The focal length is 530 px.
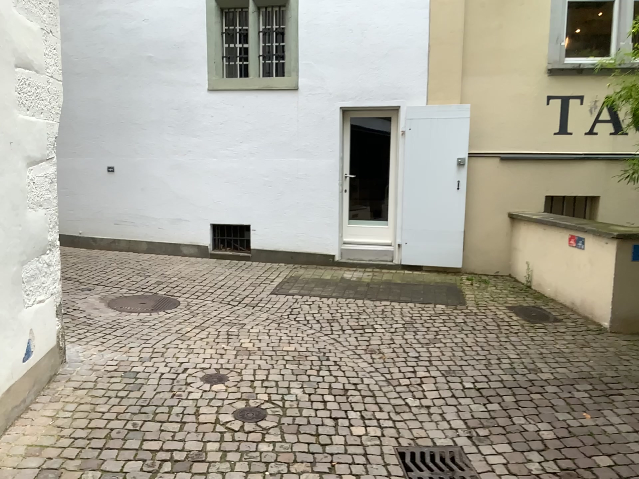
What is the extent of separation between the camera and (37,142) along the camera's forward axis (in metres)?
3.36

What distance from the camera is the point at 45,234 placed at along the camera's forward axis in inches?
139

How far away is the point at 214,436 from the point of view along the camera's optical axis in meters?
3.00

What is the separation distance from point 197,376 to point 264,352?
2.35ft

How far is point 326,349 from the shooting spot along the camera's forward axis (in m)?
4.50

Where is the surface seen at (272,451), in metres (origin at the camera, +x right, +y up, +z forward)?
(-0.23, -1.14, 2.88)

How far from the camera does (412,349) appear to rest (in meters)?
4.55

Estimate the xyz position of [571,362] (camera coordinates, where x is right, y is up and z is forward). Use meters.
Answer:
(2.06, -0.98, 4.25)

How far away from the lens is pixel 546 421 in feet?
10.8

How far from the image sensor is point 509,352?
4.48m

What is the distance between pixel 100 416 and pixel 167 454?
613 mm

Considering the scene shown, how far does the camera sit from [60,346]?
389 centimetres

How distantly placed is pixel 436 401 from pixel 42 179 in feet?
9.74

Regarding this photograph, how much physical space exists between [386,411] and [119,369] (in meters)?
1.93

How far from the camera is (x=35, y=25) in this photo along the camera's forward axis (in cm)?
333

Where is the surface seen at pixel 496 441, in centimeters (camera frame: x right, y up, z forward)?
(105, -117, 308)
